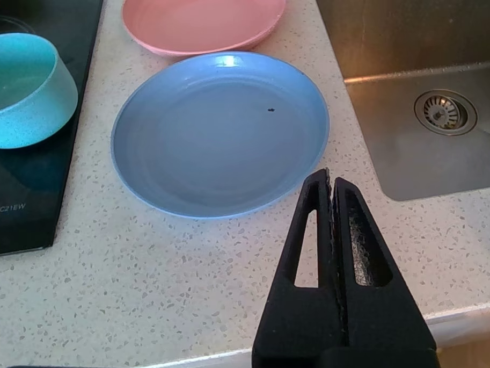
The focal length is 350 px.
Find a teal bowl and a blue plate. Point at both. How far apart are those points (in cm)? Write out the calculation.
Teal bowl: at (12, 85), depth ~ 36.2 cm
Blue plate: at (220, 135), depth ~ 35.0 cm
Gap in the image plane ~ 22.7 cm
Depth gap = 36.2 - 35.0 = 1.2 cm
Distance = sqrt(gap in the image plane**2 + depth gap**2) = sqrt(22.7**2 + 1.2**2) = 22.7 cm
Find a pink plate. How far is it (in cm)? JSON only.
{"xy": [177, 27], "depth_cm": 43.7}
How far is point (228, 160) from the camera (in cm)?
33.6
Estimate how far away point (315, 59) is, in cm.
41.3
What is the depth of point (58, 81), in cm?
31.9
